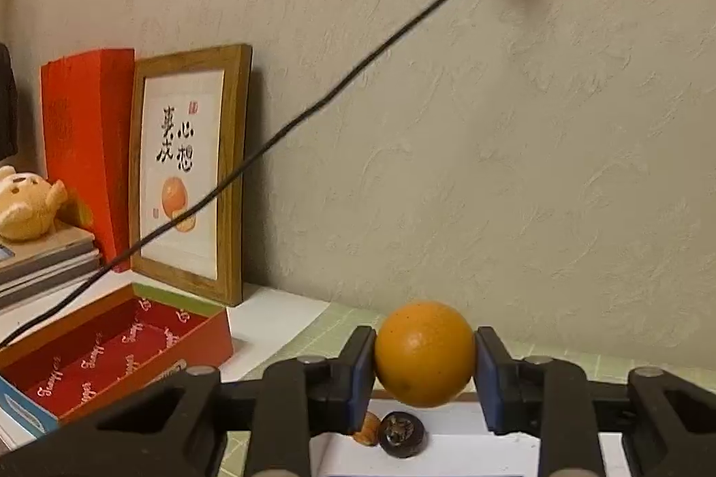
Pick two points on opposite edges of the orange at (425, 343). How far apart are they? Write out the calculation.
True size ≈ 3.0 cm
Edges: (425, 302), (425, 407)
Apparent size = 407 − 302 = 105 px
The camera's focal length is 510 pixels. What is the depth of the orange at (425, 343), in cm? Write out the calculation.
Distance = focal length × true size ÷ apparent size = 510 × 3.0 ÷ 105 = 14.6 cm
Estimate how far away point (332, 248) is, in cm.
66.5
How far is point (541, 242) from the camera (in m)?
0.554
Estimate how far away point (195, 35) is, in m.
0.675
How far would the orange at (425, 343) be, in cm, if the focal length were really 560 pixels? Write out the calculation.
Distance = focal length × true size ÷ apparent size = 560 × 3.0 ÷ 105 = 16.0 cm
